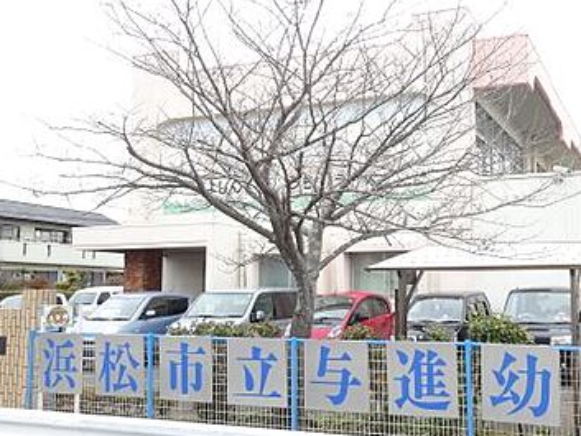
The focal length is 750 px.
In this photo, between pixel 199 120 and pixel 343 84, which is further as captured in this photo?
pixel 199 120

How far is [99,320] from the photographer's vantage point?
15.0 meters

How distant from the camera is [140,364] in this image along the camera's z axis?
28.0ft

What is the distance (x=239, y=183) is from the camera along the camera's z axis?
9332 millimetres

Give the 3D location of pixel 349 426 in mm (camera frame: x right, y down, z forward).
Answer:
(606, 2125, 7586)

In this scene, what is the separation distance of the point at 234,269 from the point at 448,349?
42.5 feet

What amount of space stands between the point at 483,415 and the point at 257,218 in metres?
5.22

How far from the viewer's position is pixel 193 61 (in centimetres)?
905

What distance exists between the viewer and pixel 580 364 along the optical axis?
6453mm

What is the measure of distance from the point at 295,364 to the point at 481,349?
189 centimetres

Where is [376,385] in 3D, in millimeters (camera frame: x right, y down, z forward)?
(858, 1679, 7429)

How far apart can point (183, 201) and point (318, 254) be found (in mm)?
10708

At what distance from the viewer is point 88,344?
9.14 metres

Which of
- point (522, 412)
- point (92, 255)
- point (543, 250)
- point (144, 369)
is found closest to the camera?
point (522, 412)

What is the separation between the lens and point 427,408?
7087 mm

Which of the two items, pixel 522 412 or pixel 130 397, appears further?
pixel 130 397

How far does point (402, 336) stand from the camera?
35.2ft

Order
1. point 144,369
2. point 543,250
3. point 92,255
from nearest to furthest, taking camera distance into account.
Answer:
point 144,369, point 543,250, point 92,255

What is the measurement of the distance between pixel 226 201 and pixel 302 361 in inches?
116

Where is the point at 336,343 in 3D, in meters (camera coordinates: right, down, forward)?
(0.46, 1.25, 7.46)

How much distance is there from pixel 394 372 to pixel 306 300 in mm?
2180

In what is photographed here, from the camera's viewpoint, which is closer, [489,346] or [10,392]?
[489,346]

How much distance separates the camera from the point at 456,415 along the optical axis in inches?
273
